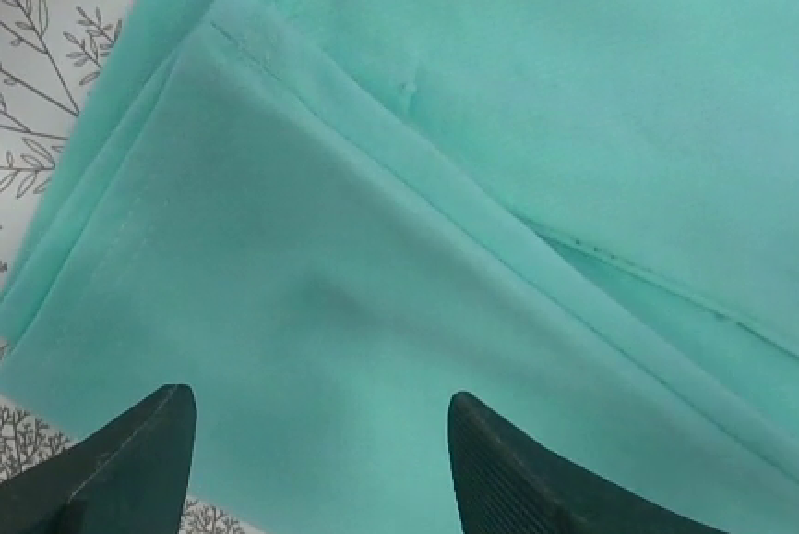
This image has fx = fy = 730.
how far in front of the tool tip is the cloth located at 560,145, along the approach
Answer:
7.3 cm
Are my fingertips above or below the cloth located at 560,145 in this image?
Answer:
Below
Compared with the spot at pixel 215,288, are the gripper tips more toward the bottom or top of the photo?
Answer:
Bottom
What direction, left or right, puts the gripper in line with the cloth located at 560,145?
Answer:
Right
